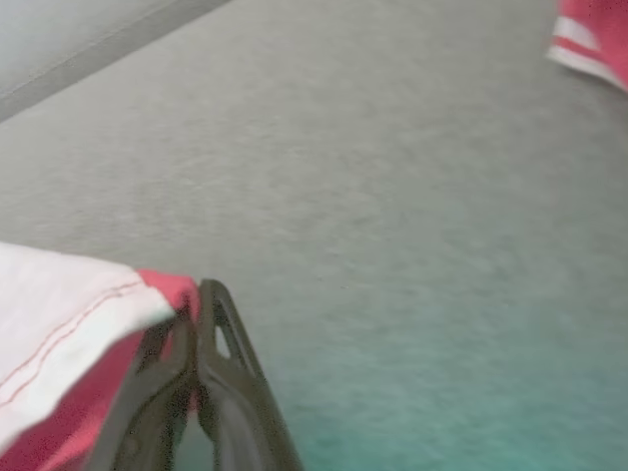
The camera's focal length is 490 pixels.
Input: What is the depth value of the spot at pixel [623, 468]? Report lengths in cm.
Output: Depth: 10.6 centimeters.
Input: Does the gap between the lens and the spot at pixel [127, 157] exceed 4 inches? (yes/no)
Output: Yes
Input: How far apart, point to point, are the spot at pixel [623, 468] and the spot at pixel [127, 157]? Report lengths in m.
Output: My estimate is 0.195 meters.
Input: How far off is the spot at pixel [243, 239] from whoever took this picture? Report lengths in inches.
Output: 6.4 inches or so.
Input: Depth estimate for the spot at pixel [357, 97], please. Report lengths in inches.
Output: Estimated at 7.5 inches.
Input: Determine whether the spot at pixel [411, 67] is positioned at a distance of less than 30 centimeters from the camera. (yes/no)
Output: Yes
